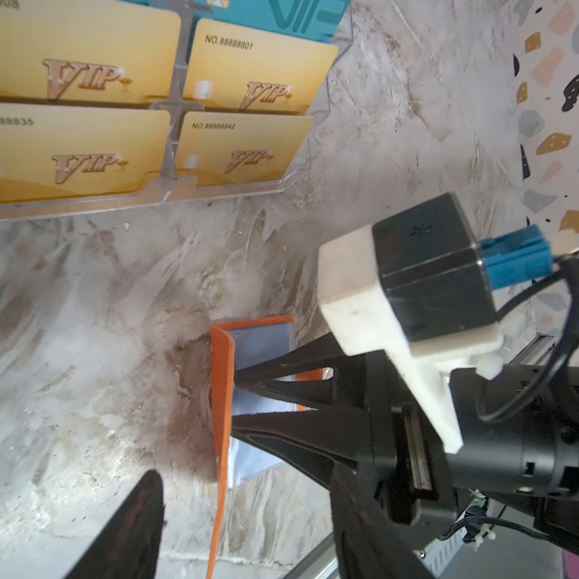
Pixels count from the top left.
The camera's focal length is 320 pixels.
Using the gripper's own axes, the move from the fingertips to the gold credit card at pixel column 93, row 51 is 6 centimeters left, 11 centimeters up and 9 centimeters forward.
